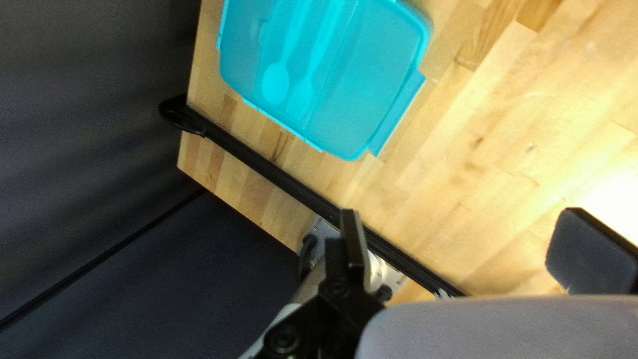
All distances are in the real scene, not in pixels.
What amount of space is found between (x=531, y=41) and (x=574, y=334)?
0.383 metres

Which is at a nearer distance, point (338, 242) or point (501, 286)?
point (338, 242)

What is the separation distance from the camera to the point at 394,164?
1.628 ft

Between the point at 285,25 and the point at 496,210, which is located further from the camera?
the point at 496,210

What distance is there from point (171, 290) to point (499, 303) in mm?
959

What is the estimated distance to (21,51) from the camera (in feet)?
1.640

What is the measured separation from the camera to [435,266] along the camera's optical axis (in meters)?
0.542

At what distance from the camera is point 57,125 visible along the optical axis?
612 mm

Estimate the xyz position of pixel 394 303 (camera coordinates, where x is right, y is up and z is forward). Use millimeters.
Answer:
(17, -26, 76)

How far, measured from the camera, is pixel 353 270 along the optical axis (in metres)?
0.105

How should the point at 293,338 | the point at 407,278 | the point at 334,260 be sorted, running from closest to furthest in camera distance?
the point at 293,338, the point at 334,260, the point at 407,278

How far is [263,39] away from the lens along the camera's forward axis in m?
0.419

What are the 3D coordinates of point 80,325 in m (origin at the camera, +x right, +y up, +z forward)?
(-0.529, -0.313, 0.774)

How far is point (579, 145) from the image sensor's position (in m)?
0.378

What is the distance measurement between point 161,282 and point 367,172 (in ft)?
2.211

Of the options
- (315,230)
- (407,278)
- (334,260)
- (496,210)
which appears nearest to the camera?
(334,260)

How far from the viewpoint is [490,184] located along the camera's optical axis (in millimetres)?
443

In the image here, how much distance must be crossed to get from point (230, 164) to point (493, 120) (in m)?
0.463

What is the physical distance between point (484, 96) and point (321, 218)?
330 mm

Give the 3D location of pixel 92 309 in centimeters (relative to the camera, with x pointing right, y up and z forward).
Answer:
(-52.1, -28.8, 80.0)

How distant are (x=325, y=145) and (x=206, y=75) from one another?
28.2cm

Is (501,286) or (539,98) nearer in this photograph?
(539,98)

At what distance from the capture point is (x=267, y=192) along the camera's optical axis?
2.166 feet
